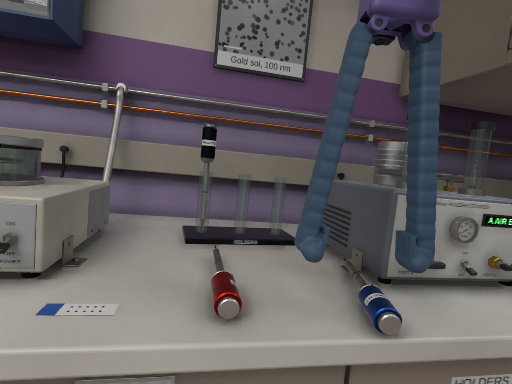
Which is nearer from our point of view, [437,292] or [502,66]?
[437,292]

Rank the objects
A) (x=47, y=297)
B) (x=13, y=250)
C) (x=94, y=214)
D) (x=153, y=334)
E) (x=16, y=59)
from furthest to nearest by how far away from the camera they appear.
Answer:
1. (x=16, y=59)
2. (x=94, y=214)
3. (x=13, y=250)
4. (x=47, y=297)
5. (x=153, y=334)

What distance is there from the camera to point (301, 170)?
0.914 m

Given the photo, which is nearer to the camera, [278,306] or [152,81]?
[278,306]

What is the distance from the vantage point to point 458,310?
0.426 metres

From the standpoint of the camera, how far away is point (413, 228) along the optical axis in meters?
0.364

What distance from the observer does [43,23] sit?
659mm

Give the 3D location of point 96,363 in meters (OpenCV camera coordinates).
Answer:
(-0.144, 0.155, 0.271)

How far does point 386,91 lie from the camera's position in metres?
0.990

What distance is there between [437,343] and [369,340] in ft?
0.283

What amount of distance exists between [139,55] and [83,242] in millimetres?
544

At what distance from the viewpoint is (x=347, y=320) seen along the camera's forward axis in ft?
1.199

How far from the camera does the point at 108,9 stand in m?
0.806

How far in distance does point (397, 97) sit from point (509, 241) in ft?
2.042

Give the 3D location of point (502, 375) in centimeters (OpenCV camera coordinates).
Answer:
(33.6, 25.0, 40.8)

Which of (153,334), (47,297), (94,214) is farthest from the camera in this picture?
(94,214)

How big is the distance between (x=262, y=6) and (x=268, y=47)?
0.114 meters

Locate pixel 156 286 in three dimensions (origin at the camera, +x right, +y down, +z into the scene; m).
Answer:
(-0.135, 0.129, 0.408)

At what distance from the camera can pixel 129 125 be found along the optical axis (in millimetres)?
847

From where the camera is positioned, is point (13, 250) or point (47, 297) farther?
point (13, 250)

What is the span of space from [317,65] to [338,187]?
0.477 m

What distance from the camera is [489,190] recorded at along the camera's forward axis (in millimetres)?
1059

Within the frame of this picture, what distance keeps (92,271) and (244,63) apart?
2.278ft
